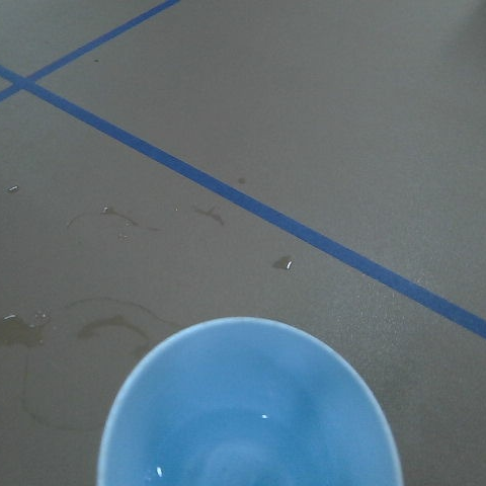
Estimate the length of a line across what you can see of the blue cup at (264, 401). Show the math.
True span ≈ 6.8 cm
Opposite edges: (114, 401), (376, 401)
Span in the image = 376 - 114 = 262 px
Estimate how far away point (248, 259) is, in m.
0.25
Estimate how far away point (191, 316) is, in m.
0.23
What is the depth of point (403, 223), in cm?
27.1
